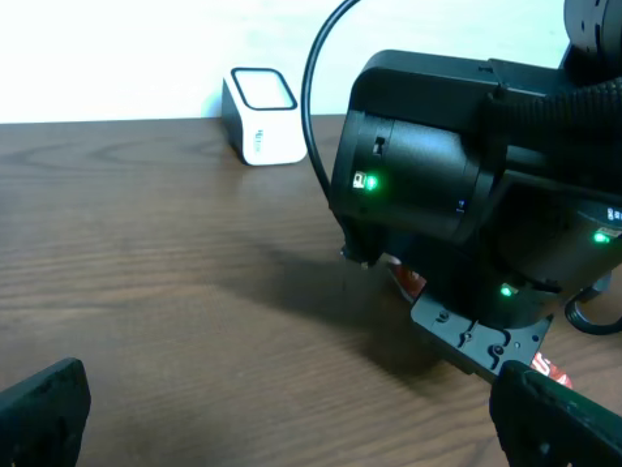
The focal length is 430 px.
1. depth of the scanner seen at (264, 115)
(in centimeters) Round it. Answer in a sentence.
Relative to the camera, the scanner seen at (264, 115) sits at a depth of 49 cm.
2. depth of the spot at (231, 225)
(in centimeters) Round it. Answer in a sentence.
Relative to the camera, the spot at (231, 225) sits at a depth of 42 cm.
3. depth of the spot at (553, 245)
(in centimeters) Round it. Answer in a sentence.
Relative to the camera, the spot at (553, 245) sits at a depth of 17 cm.
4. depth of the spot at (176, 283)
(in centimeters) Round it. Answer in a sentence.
Relative to the camera, the spot at (176, 283) sits at a depth of 34 cm.
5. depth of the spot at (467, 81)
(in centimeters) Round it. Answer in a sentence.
Relative to the camera, the spot at (467, 81) sits at a depth of 15 cm.
